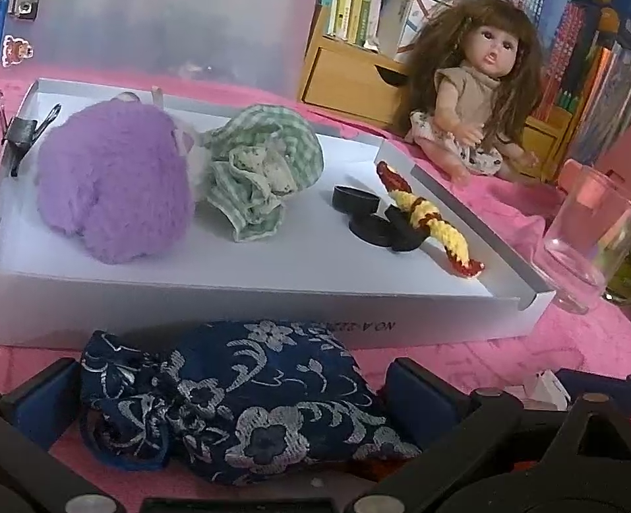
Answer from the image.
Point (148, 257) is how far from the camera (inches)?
Approximately 8.7 in
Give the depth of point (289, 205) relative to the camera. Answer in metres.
Approximately 0.323 m
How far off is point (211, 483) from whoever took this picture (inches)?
Approximately 5.4 in
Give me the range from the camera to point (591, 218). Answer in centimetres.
Approximately 34.7 cm
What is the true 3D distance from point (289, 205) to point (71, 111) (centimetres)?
Approximately 16.7 cm
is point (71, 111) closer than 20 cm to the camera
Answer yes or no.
No
